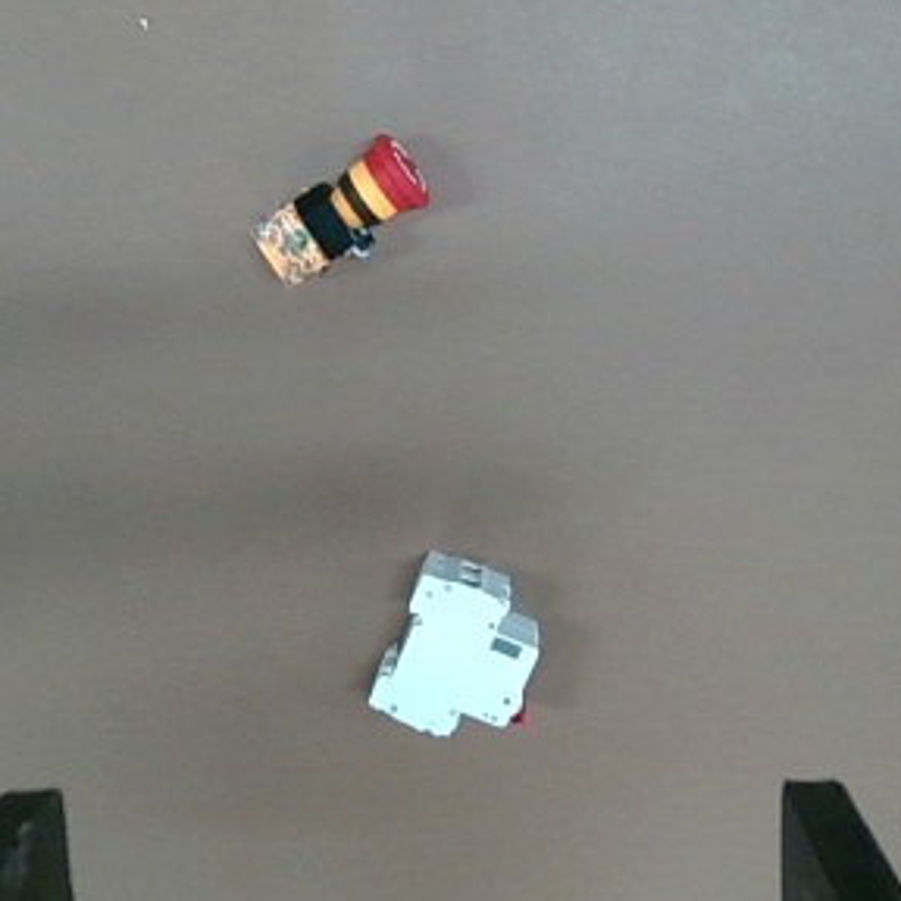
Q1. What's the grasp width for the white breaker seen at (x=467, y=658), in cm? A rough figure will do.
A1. 6

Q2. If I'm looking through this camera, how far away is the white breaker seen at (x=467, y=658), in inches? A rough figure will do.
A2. 23

